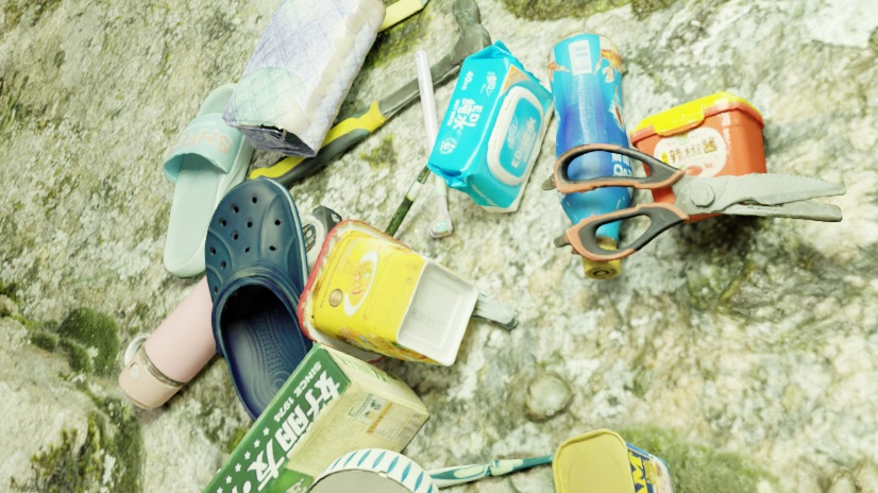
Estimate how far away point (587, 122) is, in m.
0.790
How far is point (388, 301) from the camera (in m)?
0.796
